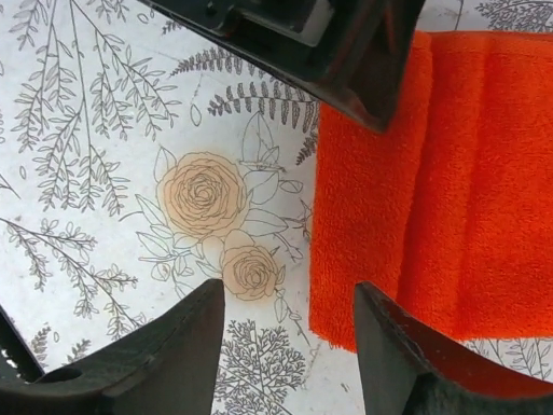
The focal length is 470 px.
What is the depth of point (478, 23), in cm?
19.8
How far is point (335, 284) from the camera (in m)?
0.198
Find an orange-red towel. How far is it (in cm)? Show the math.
Location: (535, 211)
Opposite edges: (522, 33), (531, 335)
Apparent size = sqrt((531 - 522)^2 + (335 - 33)^2) = 302 px
Actual size: about 12.2 cm
Depth = focal length * actual size / apparent size = 470 * 12.2 / 302 = 19.0 cm
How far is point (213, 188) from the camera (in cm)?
21.2
